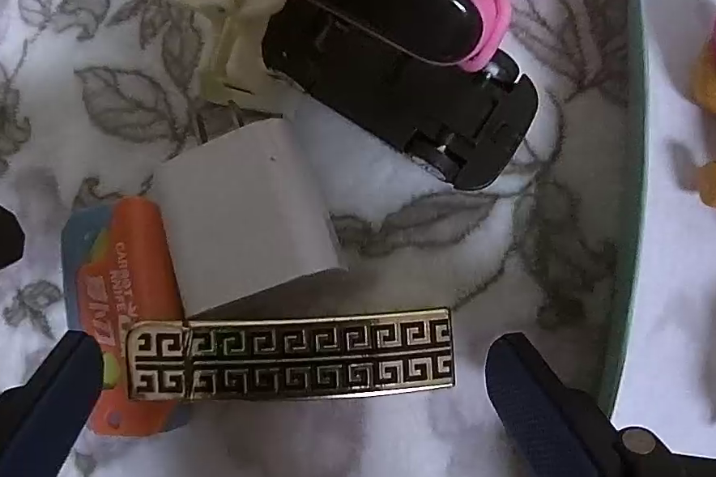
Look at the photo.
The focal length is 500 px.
measured distance the gold-and-black patterned bar near <296, 356> to the black toy car near <413, 101>: 7 cm
